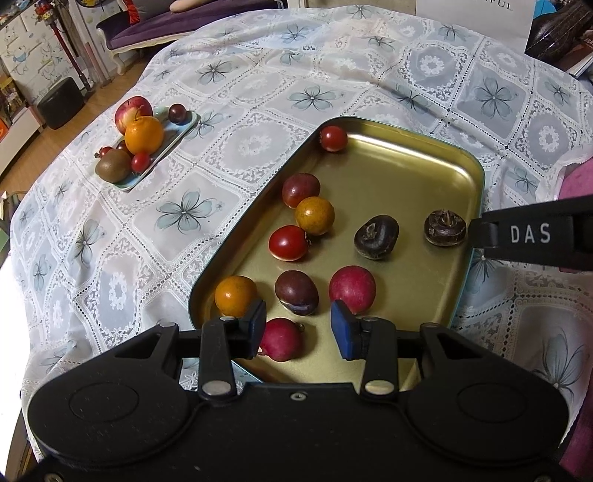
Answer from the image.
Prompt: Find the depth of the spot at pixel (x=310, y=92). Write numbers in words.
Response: forty-one centimetres

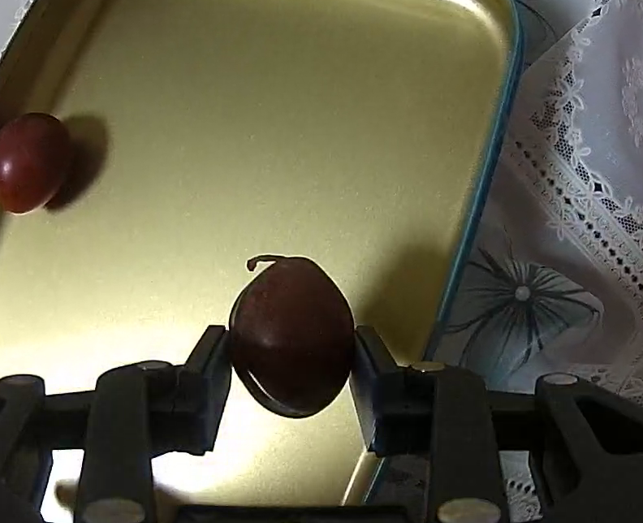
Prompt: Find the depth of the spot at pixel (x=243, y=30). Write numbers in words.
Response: twenty-four centimetres

